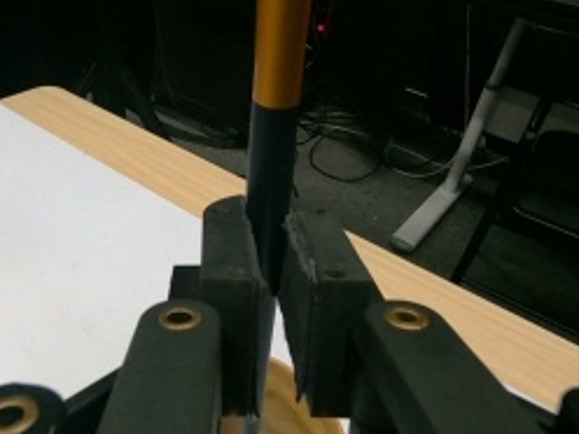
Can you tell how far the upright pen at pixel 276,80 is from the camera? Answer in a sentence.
The upright pen at pixel 276,80 appears at a camera distance of 8.4cm.

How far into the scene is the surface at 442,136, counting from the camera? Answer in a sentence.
Seen from the camera, the surface at 442,136 lies at a depth of 196.5cm.

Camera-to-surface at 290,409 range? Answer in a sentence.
From the viewpoint of this photo, the surface at 290,409 is 24.5cm away.

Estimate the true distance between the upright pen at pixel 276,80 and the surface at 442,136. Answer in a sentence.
Taking depth into account, the upright pen at pixel 276,80 and the surface at 442,136 are 198.2cm apart.

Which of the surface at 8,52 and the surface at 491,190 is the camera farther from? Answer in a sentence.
Checking the surface at 8,52 against the surface at 491,190, the farther from the camera turns out to be the surface at 491,190.

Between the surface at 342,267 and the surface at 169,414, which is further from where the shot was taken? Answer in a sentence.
Between the surface at 169,414 and the surface at 342,267, the object deeper in the scene is the surface at 342,267.

